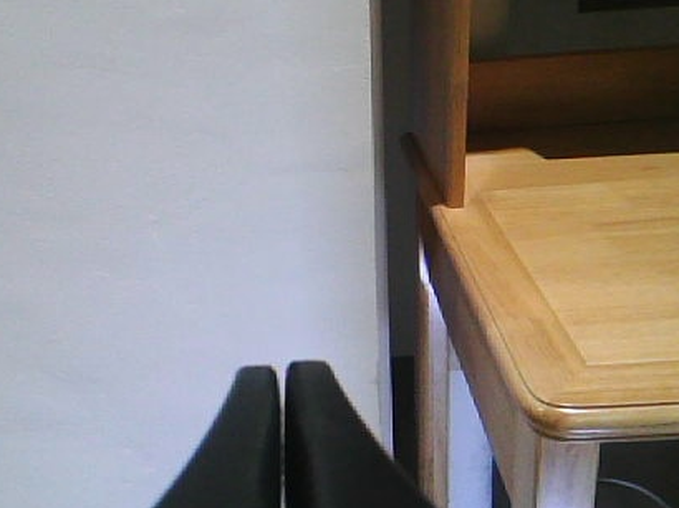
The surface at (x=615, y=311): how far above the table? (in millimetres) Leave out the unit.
0
